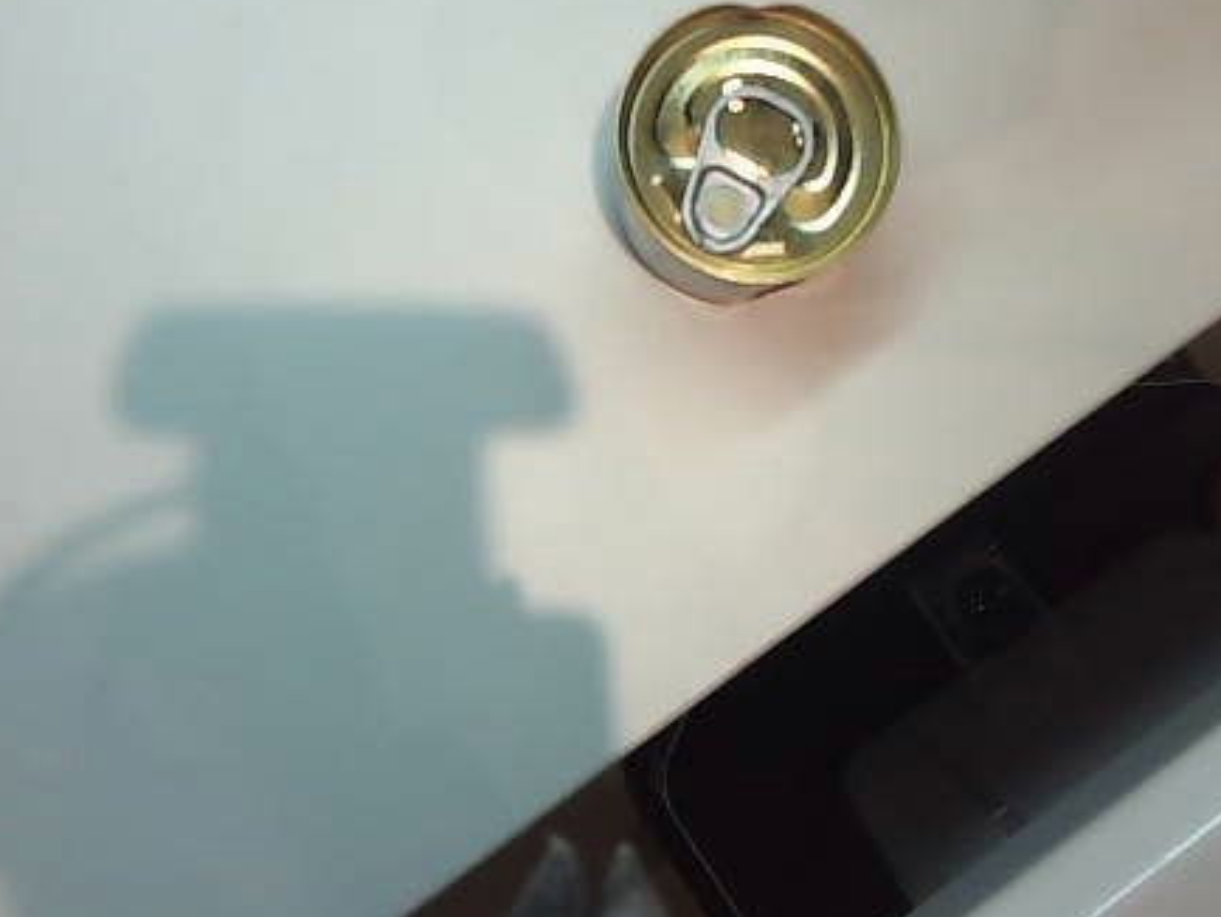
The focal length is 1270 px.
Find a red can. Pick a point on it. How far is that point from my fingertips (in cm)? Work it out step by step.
Where the fingertips would meet: at (591, 903), depth ≈ 9.5 cm
Red can: at (746, 153), depth ≈ 24.3 cm
Forward = object depth - fingertip depth = 24.3 - 9.5 = 14.8 cm
Right of the fingertips ≈ 1.5 cm
Down from the fingertips ≈ -8.3 cm
Straight-line distance = sqrt(forward^2 + right^2 + down^2) = sqrt(14.8^2 + 1.5^2 + (-8.3)^2) = 17.0 cm
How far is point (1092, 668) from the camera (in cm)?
76.2
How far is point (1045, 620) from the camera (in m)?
0.945
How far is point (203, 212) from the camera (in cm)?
26.4
